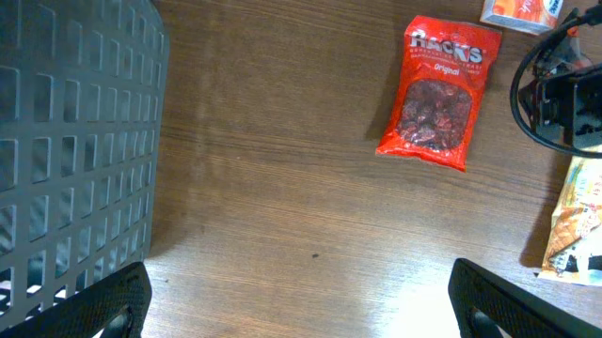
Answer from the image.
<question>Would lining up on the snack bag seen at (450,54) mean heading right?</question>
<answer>Yes.</answer>
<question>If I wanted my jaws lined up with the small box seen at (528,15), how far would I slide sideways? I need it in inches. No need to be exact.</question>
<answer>Estimate: 10 inches right.</answer>
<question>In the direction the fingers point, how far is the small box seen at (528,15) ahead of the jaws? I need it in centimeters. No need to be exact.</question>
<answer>31 centimeters.</answer>
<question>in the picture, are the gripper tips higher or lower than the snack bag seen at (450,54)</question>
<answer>The gripper tips are lower in the picture.</answer>
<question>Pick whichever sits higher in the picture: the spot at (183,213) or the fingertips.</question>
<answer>In the picture, the spot at (183,213) appears higher than the fingertips.</answer>
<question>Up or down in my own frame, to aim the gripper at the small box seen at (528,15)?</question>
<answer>It's up in the gripper's frame.</answer>
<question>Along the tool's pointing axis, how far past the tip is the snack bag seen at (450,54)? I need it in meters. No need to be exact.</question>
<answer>That'd be 0.30 meters.</answer>
